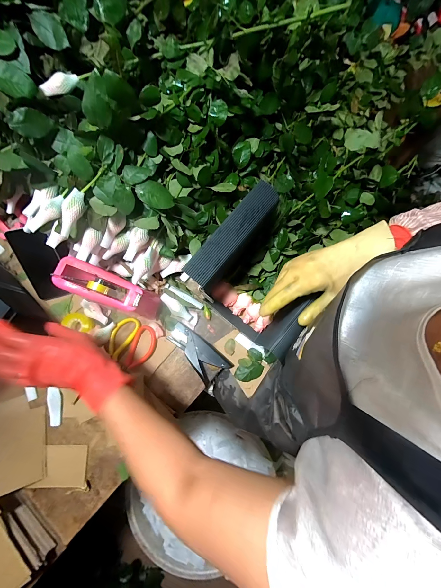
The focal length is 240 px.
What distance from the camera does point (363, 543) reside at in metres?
0.131

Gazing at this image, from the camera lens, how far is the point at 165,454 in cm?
29.9

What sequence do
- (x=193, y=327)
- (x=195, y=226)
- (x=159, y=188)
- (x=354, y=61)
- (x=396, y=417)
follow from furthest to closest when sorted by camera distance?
1. (x=354, y=61)
2. (x=193, y=327)
3. (x=195, y=226)
4. (x=159, y=188)
5. (x=396, y=417)

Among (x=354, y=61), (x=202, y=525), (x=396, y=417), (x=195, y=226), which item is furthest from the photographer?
(x=354, y=61)

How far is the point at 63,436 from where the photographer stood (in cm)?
50.8

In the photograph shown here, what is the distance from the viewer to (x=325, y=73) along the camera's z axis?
562 millimetres

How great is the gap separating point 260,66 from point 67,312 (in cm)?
66.4

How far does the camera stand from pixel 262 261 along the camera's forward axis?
53.7 centimetres

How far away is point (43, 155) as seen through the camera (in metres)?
0.473

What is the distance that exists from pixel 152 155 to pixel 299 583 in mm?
568

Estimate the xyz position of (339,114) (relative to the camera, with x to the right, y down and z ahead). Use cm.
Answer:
(31.5, -47.4, 63.4)

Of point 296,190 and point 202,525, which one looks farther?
point 296,190

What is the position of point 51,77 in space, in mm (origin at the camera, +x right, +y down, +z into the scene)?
(-300, -386, 427)

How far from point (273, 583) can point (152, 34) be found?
83.2 cm

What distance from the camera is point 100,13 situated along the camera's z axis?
41.4 cm

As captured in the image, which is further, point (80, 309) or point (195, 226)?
point (80, 309)

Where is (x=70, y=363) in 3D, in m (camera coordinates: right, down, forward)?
(-0.223, 0.104, 0.356)

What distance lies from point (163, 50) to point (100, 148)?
216 mm

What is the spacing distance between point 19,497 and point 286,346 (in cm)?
60.2

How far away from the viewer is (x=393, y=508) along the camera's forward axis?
13.4 centimetres

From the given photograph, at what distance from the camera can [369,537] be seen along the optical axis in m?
0.132

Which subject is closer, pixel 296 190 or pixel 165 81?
pixel 165 81

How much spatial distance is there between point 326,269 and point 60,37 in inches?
22.50
